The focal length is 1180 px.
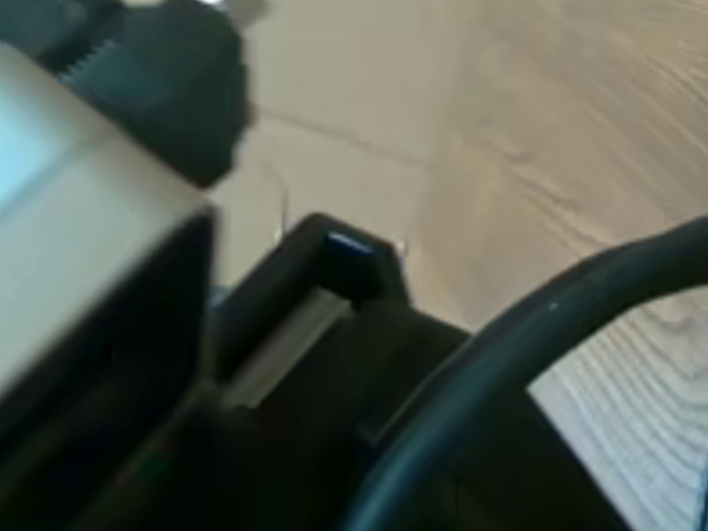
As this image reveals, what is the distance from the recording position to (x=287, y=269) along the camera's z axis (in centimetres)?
15.6

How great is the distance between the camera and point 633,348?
0.53m

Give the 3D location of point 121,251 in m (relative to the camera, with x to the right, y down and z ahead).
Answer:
(-0.018, -0.001, 0.090)

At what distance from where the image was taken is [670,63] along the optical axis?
0.57m

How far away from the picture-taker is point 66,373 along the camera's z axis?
95 millimetres

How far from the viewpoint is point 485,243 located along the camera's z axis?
0.75 m

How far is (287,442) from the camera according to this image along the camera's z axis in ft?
0.46

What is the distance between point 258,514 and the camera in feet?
0.43

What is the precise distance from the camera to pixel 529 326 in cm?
9.2

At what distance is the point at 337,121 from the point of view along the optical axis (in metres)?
0.93
